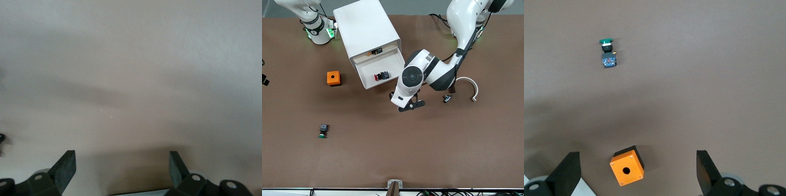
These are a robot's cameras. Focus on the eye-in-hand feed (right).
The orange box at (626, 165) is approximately ninety millimetres in width.
